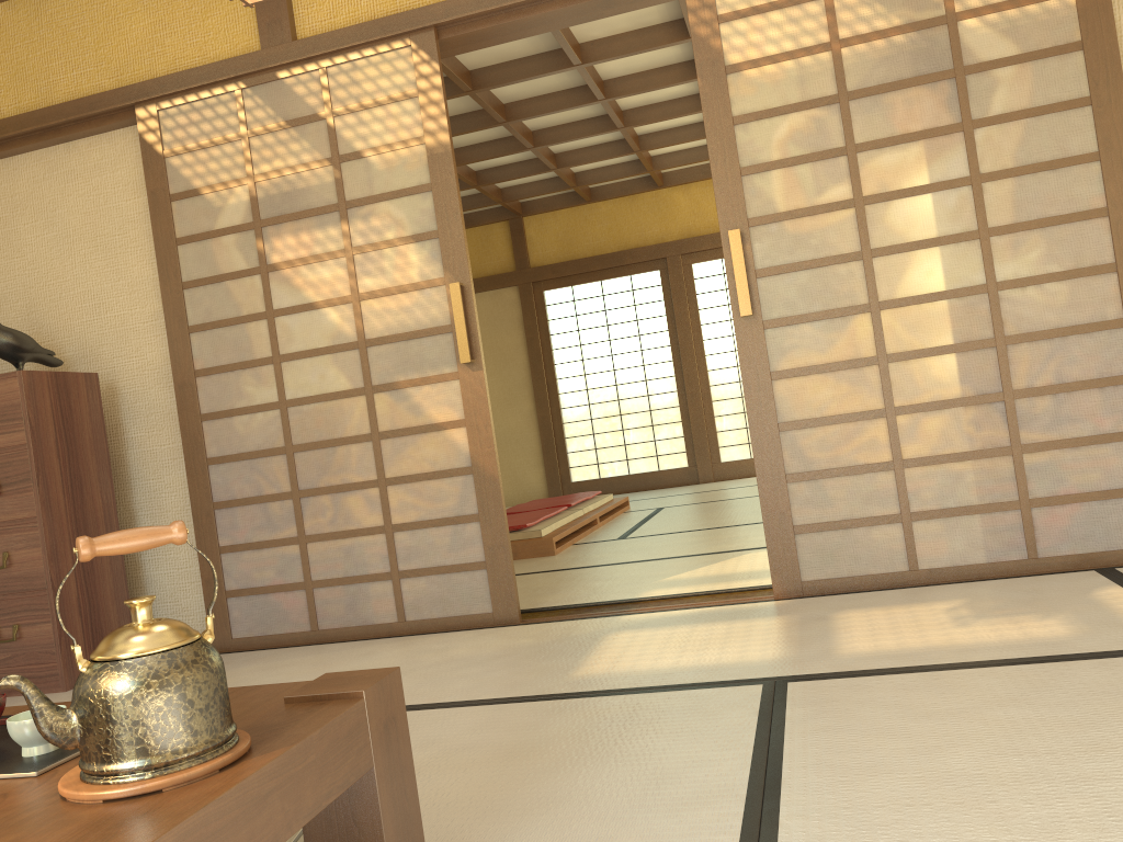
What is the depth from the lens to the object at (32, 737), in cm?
133.3
